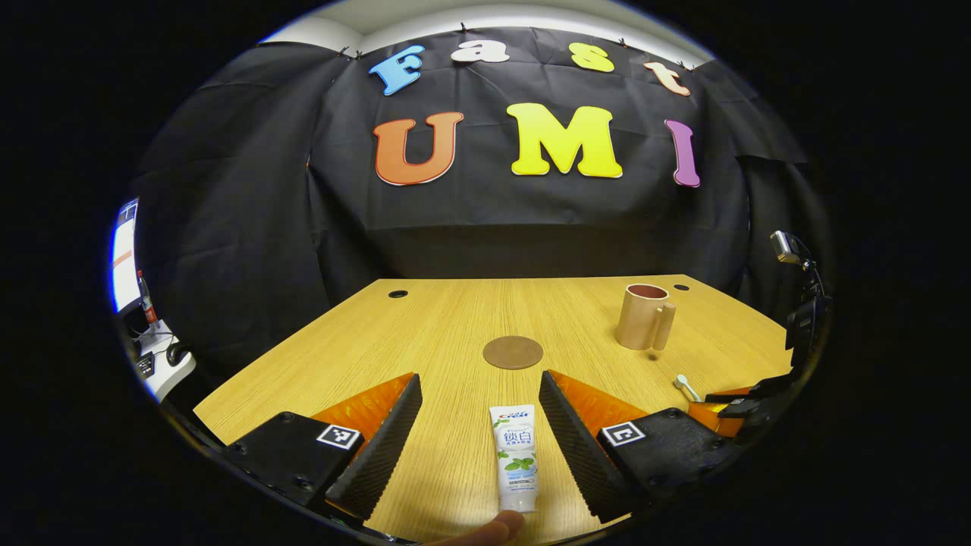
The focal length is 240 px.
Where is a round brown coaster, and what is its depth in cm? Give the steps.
Position in the image: (513, 353)
Opposite edges: (482, 352), (543, 352)
Span in the image = 543 - 482 = 61 px
Real span ≈ 8.9 cm
Depth = focal length × real span / span in the image = 240 × 8.9 / 61 = 35.0 cm
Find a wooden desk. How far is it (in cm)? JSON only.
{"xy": [425, 318], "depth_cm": 45.3}
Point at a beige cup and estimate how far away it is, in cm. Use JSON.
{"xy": [645, 316], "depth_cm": 28.5}
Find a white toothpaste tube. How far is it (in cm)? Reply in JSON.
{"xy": [514, 455], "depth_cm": 15.8}
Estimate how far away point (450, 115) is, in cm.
58.9
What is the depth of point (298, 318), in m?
0.580
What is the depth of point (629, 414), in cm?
8.2
